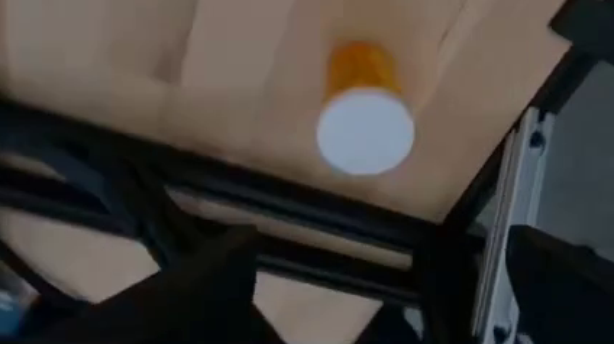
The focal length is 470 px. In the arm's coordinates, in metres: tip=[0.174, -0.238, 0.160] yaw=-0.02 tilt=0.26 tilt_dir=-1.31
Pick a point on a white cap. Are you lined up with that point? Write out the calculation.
White cap: pixel (364, 123)
Going straight down, the gripper lands at: (341, 20)
Gap right in the image ~ 0.006 m
Gap up in the image ~ -0.027 m
Image right, in the arm's axes = (cos(yaw), sin(yaw)) = (cos(-0.02), sin(-0.02)) = (1.000, -0.020)
Image up, in the arm's axes = (-sin(yaw), cos(yaw)) = (0.020, 1.000)
Move = gap right * image right + gap up * image up = 0.006 * (1.000, -0.020) + (-0.027) * (0.020, 1.000) = (0.005, -0.027) m
Goal = tip + move = (0.174, -0.238) + (0.005, -0.027) = (0.179, -0.265) m
Distance to move = sqrt(0.005**2 + (-0.027)**2) = 0.027 m
Lined up (within 0.02 m)? 0.027 >= 0.02, so no
